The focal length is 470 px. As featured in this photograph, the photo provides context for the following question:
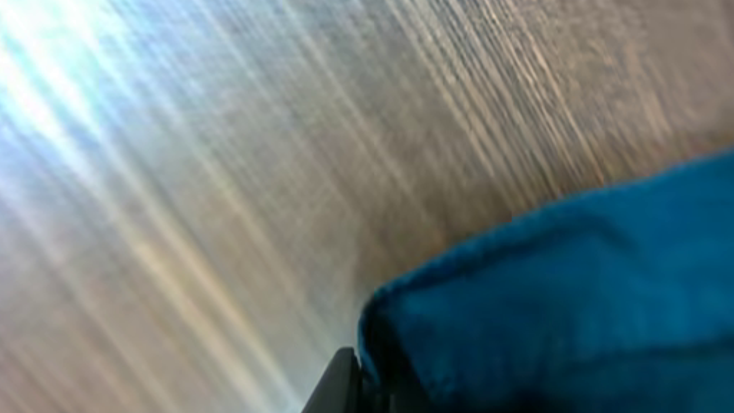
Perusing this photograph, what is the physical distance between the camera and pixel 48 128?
9.8cm

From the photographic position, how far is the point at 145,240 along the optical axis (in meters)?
0.105

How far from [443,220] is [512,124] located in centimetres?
2.5

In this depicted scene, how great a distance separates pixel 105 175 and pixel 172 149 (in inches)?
0.66

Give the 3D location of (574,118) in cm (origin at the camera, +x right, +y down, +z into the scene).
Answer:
(4.2, -1.8, 9.3)

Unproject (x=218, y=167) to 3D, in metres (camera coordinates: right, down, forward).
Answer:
(-0.031, -0.008, 0.099)

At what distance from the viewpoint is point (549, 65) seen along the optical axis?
0.294 ft

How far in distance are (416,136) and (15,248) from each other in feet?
0.312

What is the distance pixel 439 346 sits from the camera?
0.106m

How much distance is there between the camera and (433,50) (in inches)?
3.54

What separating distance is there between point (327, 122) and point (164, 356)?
7.2 cm

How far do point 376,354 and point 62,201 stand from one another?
0.077 metres

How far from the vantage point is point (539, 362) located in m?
0.108

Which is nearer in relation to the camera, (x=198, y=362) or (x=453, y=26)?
(x=453, y=26)

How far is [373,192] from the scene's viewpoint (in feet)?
0.327

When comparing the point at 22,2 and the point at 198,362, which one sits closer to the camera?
the point at 22,2

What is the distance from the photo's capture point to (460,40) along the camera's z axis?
3.51 inches

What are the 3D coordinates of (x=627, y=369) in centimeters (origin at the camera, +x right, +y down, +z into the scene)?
(6.2, 3.9, 10.8)

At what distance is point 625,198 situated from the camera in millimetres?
95

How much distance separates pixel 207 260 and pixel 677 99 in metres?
0.105

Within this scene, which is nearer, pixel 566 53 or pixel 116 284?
pixel 566 53
